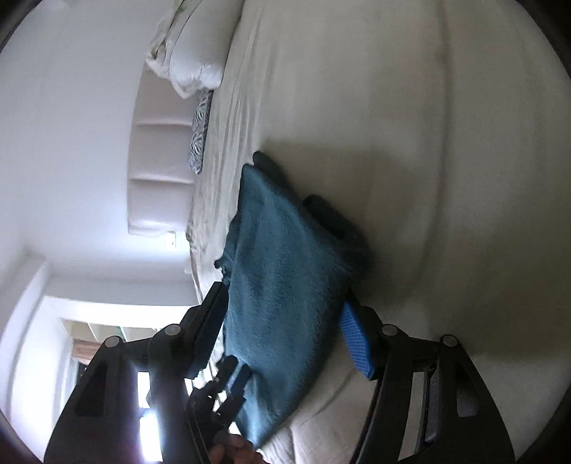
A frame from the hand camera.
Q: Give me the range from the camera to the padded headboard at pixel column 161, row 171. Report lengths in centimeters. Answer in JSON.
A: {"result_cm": 163}
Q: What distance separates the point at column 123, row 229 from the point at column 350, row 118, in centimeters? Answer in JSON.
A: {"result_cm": 242}
